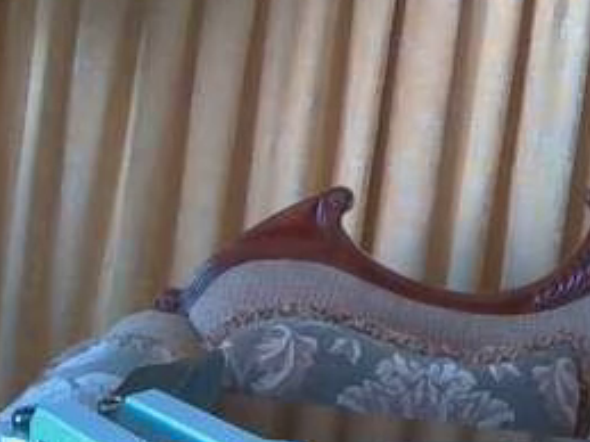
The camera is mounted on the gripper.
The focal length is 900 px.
Measure the surface at (506, 92) to the surface at (55, 121), straight line. (in cm)
121 centimetres
Looking from the camera, how much further away is the surface at (7, 85) than the surface at (285, 347) (cm)?
84 centimetres
Check if the surface at (582, 165) is closer to camera than the surface at (260, 242). Yes or no?
no
i need the depth for the surface at (1, 158)
(in cm)
249 centimetres
